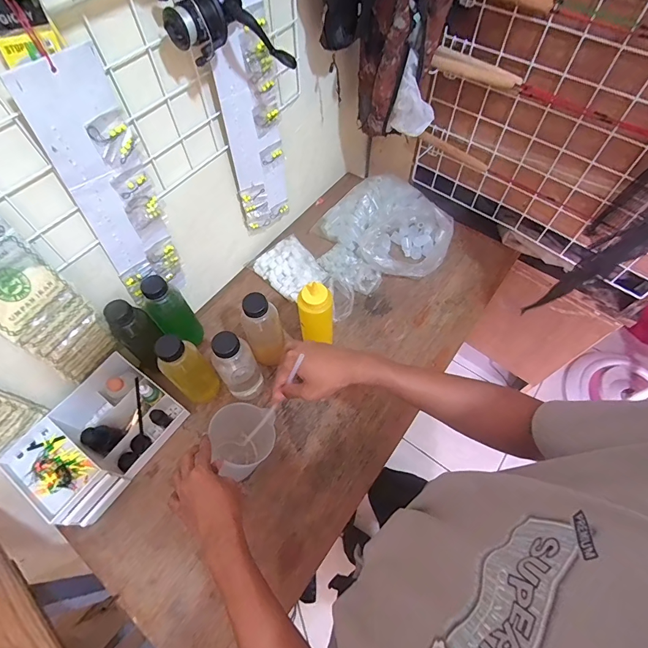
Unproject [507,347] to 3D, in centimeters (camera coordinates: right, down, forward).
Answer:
(58.1, 7.5, 116.8)

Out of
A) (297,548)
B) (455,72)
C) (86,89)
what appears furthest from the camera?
(455,72)

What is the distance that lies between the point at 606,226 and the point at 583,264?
4.52 inches

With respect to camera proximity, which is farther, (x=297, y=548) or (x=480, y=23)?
(x=480, y=23)

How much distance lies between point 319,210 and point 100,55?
0.57 meters

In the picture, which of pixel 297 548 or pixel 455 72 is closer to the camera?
pixel 297 548

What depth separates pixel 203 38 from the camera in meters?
0.42

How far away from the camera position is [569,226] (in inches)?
31.02

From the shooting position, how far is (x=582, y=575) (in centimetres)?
20.9

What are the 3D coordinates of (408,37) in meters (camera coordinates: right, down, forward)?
(0.136, -0.464, 0.598)

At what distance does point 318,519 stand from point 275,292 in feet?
1.47

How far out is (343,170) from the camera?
0.97m

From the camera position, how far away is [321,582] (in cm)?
114.5

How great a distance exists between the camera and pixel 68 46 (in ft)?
1.19

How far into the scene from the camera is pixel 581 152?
26.77 inches

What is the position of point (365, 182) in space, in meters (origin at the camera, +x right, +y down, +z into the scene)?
(0.100, -0.338, 0.879)

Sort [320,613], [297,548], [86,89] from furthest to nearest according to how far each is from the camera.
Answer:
1. [320,613]
2. [297,548]
3. [86,89]

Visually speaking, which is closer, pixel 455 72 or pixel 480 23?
pixel 480 23

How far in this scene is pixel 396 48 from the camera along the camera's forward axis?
23.27 inches

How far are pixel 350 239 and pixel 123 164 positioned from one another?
1.607 feet

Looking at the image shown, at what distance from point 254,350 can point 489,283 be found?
531mm

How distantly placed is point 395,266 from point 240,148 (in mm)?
389

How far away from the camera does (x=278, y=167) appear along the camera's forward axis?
2.266ft
